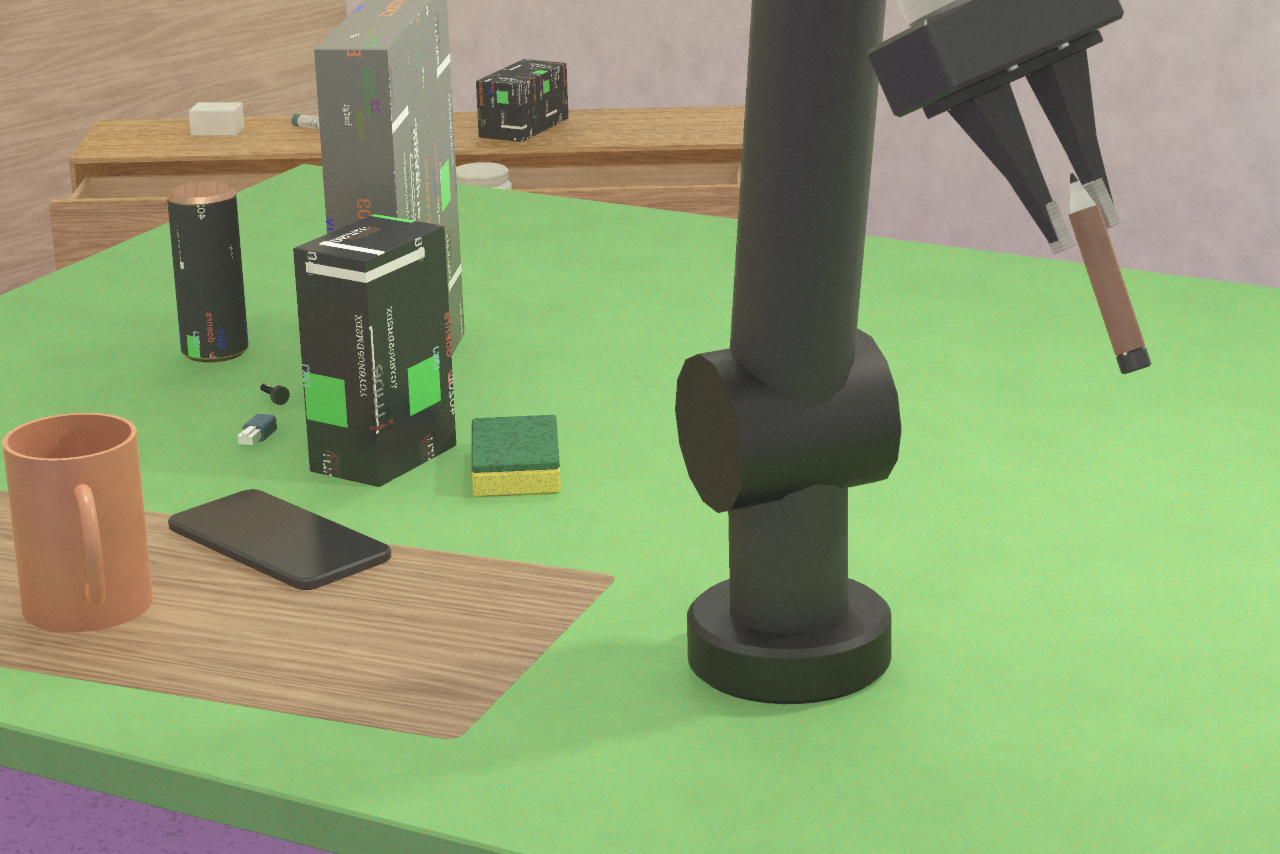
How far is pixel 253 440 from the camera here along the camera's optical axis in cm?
204.4

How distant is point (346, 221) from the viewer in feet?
6.63

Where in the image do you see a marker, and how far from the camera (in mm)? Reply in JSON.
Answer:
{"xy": [1107, 280], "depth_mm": 1291}

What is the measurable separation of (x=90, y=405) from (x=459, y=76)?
334.2 centimetres

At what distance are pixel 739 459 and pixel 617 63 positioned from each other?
356.5 cm

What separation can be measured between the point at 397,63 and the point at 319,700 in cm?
54.2

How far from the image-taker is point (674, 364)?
7.184 feet

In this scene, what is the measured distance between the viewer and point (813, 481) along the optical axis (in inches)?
63.44

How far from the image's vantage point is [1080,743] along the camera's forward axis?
5.193ft

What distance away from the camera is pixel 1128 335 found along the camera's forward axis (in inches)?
50.80

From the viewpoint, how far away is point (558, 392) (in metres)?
2.14

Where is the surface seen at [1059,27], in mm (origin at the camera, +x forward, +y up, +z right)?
(1280, 180, 189)

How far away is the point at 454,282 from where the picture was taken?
222.5 centimetres

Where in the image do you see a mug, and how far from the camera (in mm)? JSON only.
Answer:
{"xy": [78, 521], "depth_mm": 1733}

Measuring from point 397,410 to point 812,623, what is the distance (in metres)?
0.44

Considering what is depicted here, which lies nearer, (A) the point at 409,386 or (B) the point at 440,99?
(A) the point at 409,386

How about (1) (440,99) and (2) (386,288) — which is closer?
(2) (386,288)

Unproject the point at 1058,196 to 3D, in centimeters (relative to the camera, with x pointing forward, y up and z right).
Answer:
(442.7, 35.9, 65.2)

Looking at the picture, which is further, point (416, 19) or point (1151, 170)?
point (1151, 170)
